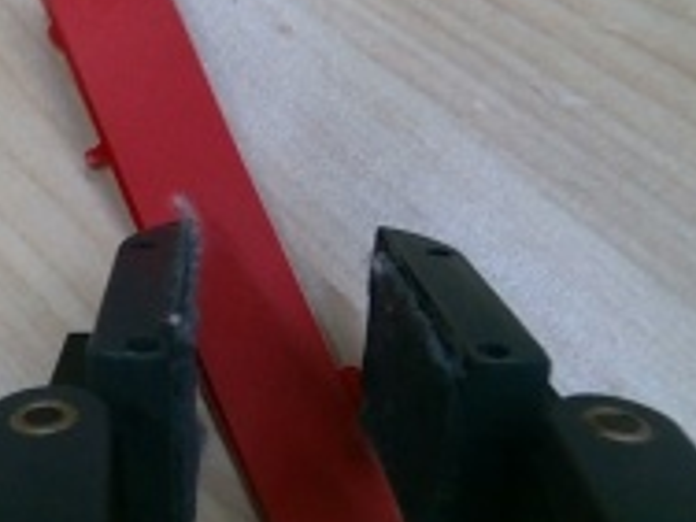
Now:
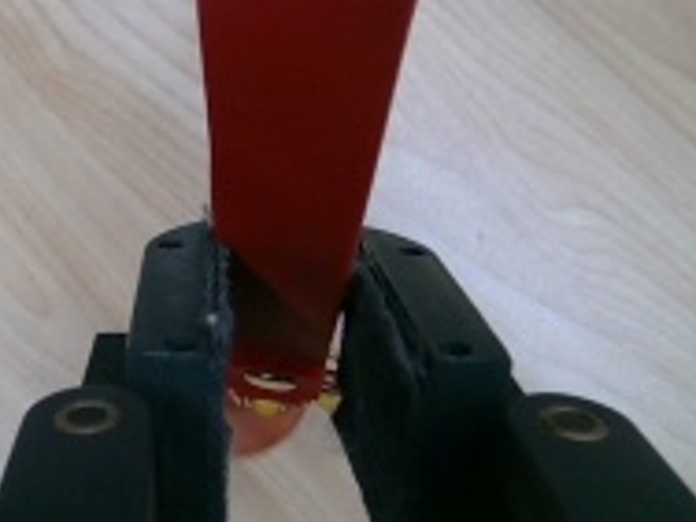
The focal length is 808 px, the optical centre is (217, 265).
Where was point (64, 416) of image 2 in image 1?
on the gripper
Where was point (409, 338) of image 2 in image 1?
on the gripper
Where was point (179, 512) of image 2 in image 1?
on the gripper
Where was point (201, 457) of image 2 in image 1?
on the gripper
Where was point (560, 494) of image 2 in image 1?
on the gripper
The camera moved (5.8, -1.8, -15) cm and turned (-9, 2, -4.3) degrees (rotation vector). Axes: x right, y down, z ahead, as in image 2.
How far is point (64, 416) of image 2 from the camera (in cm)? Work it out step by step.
In image 1: it moves with the camera, so can't triangulate
Depth by eye: about 7.2 cm
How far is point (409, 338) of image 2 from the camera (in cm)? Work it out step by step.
In image 1: it moves with the camera, so can't triangulate
Depth by eye: about 8.2 cm
